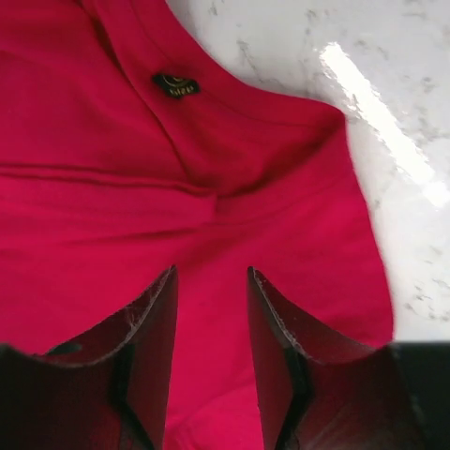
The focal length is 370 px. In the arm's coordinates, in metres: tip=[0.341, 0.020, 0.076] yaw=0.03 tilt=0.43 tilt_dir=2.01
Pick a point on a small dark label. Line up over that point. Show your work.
Small dark label: at (174, 86)
Where the gripper would land: (230, 217)
Offset right in the picture: about -0.026 m
Offset up in the picture: about 0.067 m
Picture right, in the arm's axes = (cos(yaw), sin(yaw)) = (cos(0.03), sin(0.03)) = (1.000, 0.030)
Picture up, in the arm's axes = (-sin(yaw), cos(yaw)) = (-0.030, 1.000)
Move = offset right * picture right + offset up * picture up = -0.026 * (1.000, 0.030) + 0.067 * (-0.030, 1.000) = (-0.028, 0.066) m
New position = tip + move = (0.341, 0.020) + (-0.028, 0.066) = (0.313, 0.086) m
Distance to move = sqrt((-0.028)^2 + 0.066^2) = 0.072 m
Already lined up (within 0.02 m)? 0.072 >= 0.02, so no
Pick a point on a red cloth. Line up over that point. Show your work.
Red cloth: at (70, 182)
Where the gripper would land: (230, 217)
Offset right in the picture: about -0.090 m
Offset up in the picture: about 0.016 m
Picture right, in the arm's axes = (cos(yaw), sin(yaw)) = (cos(0.03), sin(0.03)) = (1.000, 0.030)
Picture up, in the arm's axes = (-sin(yaw), cos(yaw)) = (-0.030, 1.000)
Move = offset right * picture right + offset up * picture up = -0.090 * (1.000, 0.030) + 0.016 * (-0.030, 1.000) = (-0.090, 0.013) m
New position = tip + move = (0.341, 0.020) + (-0.090, 0.013) = (0.251, 0.033) m
Distance to move = sqrt((-0.090)^2 + 0.013^2) = 0.091 m
Already lined up (within 0.02 m)? 0.091 >= 0.02, so no
